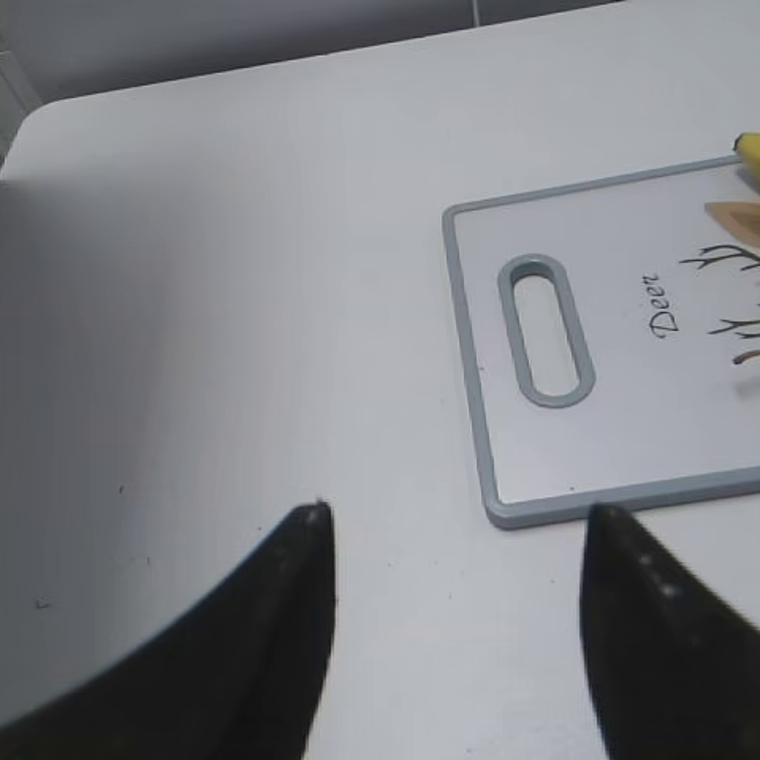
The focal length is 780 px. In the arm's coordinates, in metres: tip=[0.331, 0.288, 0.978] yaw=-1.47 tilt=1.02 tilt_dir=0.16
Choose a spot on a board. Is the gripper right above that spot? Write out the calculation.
Board: pixel (564, 459)
Spot straight below the gripper: below the image
Offset right in the image ~ 0.034 m
Offset up in the image ~ 0.137 m
Image right, in the arm's axes = (cos(yaw), sin(yaw)) = (cos(-1.47), sin(-1.47)) = (0.101, -0.995)
Image up, in the arm's axes = (-sin(yaw), cos(yaw)) = (0.995, 0.101)
Move = offset right * image right + offset up * image up = 0.034 * (0.101, -0.995) + 0.137 * (0.995, 0.101) = (0.140, -0.020) m
Target = tip + move = (0.331, 0.288) + (0.140, -0.020) = (0.471, 0.268) m
Length of the move = sqrt(0.140**2 + (-0.020)**2) = 0.141 m
Lined up (within 0.02 m)? 0.141 >= 0.02, so no
